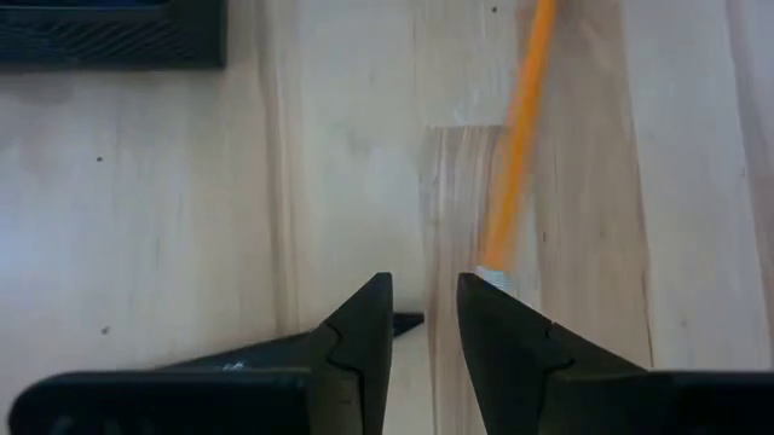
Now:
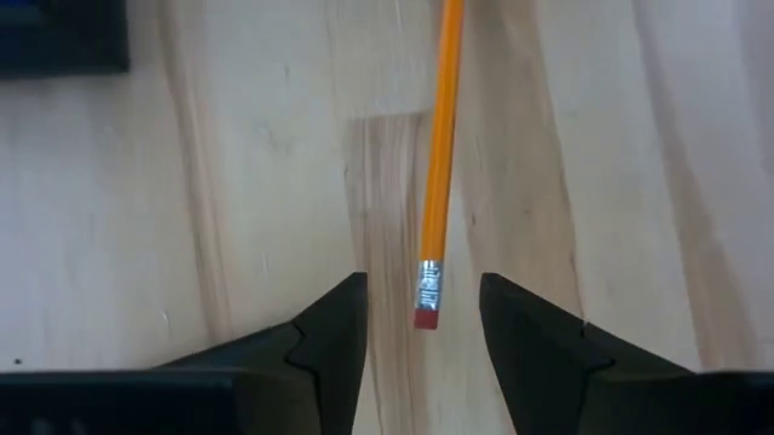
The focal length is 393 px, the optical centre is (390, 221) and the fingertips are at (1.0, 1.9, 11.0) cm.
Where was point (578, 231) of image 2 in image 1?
[653, 257]
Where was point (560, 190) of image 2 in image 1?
[636, 213]
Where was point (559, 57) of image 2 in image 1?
[644, 75]
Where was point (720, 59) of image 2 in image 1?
out of view
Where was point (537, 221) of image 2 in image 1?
[610, 243]
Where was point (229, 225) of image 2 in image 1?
[305, 223]
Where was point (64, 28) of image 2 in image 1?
[180, 26]
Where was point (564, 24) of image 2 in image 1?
[651, 41]
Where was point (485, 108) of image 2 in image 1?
[564, 124]
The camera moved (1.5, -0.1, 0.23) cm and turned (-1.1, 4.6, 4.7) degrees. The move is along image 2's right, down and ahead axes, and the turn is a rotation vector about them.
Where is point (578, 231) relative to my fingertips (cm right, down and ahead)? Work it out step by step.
Same point in image 1: (653, 257)
Lens distortion: small
Without the rotation = (653, 257) rotated by (1.1, -4.6, -4.7) degrees = (611, 229)
Disparity in x = 611 − 578 = 33 px
Pixels from centre = 611 − 390 = 221 px
Depth = (focal length × move right − pixels from centre × move ahead) ÷ disparity = (393 × 1.5 − 221 × 0.23) ÷ 33 = (589.5 − 50.83) ÷ 33 = 538.67 ÷ 33 = 16.3 cm
Right of the camera = (x − centre x) × depth ÷ focal length = (578 − 390) × 16.3 ÷ 393 = 7.8 cm
Down from the camera = (y − centre y) × depth ÷ focal length = (231 − 221) × 16.3 ÷ 393 = 0.4 cm
From the fingertips = (right, down, depth) − fingertips = (7.8, 0.4, 16.3) − (1.0, 1.9, 11.0) = (6.8, -1.5, 5.3) cm
Would the fingertips close on that exact spot? no
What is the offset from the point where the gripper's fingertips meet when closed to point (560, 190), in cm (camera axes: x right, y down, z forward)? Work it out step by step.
Same point in image 1: (636, 213)
Lens distortion: small
Without the rotation = (636, 213) rotated by (1.1, -4.6, -4.7) degrees = (593, 188)
Disparity in x = 593 − 560 = 33 px
Pixels from centre = 593 − 390 = 203 px
Depth = (focal length × move right − pixels from centre × move ahead) ÷ disparity = (393 × 1.5 − 203 × 0.23) ÷ 33 = (589.5 − 46.69) ÷ 33 = 542.81 ÷ 33 = 16.4 cm
Right of the camera = (x − centre x) × depth ÷ focal length = (560 − 390) × 16.4 ÷ 393 = 7.1 cm
Down from the camera = (y − centre y) × depth ÷ focal length = (190 − 221) × 16.4 ÷ 393 = -1.3 cm
From the fingertips = (right, down, depth) − fingertips = (7.1, -1.3, 16.4) − (1.0, 1.9, 11.0) = (6.1, -3.2, 5.4) cm
Would the fingertips close on that exact spot? no
